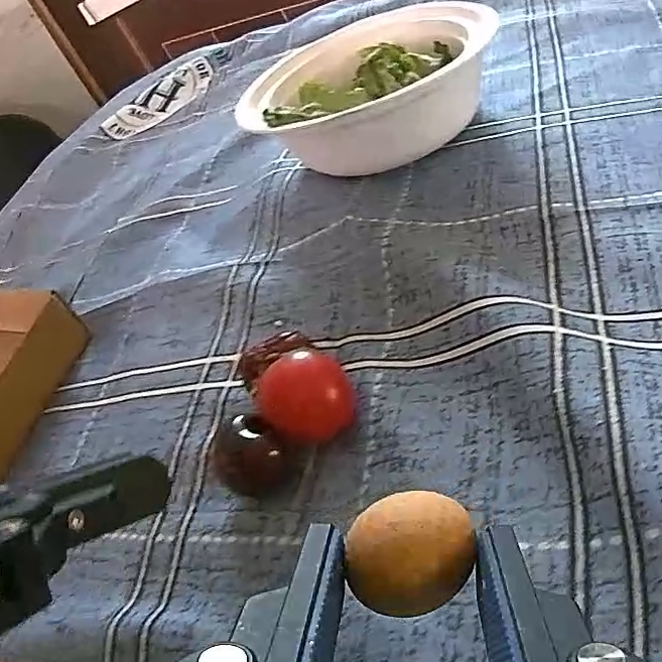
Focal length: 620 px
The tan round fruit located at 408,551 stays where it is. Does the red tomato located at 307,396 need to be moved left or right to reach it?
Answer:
Right.
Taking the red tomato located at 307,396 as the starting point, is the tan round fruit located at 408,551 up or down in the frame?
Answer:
Down.
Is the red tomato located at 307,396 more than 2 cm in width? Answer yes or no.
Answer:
Yes.
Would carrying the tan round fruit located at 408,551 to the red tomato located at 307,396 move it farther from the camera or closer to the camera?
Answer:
Farther.
